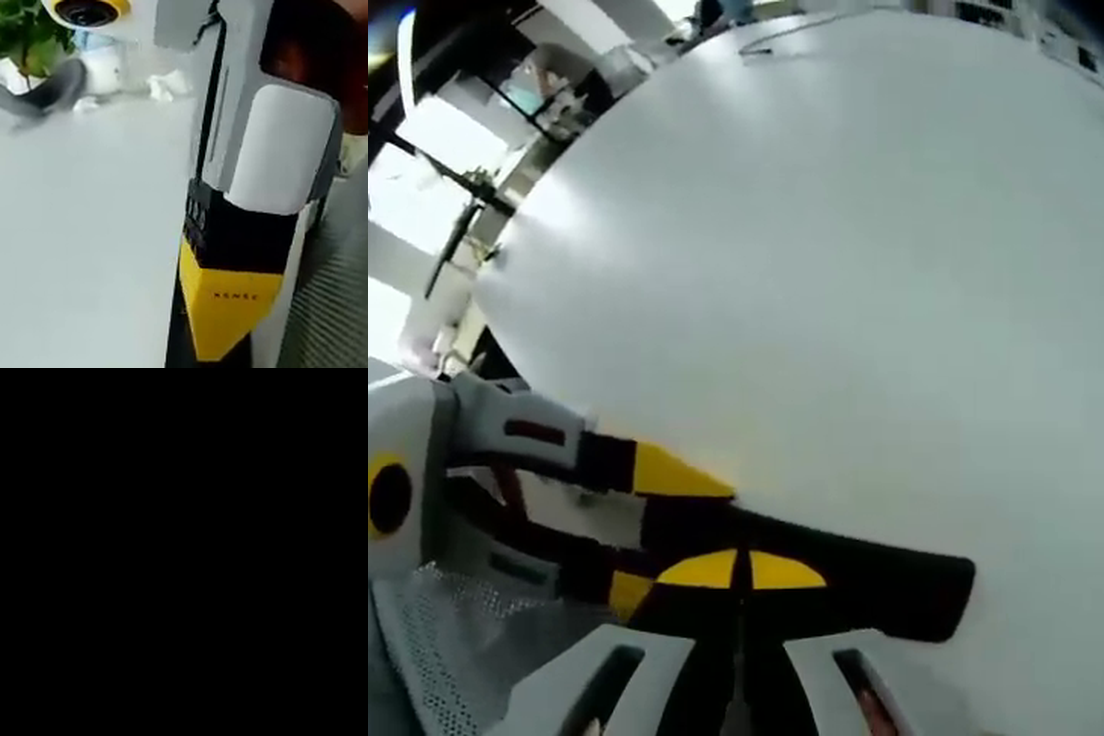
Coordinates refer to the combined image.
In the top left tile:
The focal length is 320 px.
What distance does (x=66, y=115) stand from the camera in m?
0.51

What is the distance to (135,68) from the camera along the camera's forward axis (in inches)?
20.45

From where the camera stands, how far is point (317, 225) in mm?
203

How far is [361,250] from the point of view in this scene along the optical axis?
0.15m

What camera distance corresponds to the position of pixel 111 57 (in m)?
0.56

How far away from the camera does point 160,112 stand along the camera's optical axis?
464 millimetres

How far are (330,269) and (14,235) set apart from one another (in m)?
0.23

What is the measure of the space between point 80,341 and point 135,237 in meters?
0.09

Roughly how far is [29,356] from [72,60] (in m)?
0.54

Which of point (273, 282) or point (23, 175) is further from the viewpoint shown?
point (23, 175)

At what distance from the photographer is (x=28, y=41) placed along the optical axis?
503 mm

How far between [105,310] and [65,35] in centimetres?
54.6

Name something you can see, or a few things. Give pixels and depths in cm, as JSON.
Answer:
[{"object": "potted plant", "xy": [16, 28], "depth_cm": 48.0}]

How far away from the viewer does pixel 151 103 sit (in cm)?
50.8

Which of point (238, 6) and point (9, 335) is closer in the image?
point (238, 6)

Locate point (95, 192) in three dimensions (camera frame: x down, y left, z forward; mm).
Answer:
(5, 77, 273)

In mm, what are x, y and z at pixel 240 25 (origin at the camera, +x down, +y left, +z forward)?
(-39, -12, 70)

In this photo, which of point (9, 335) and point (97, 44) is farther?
point (97, 44)
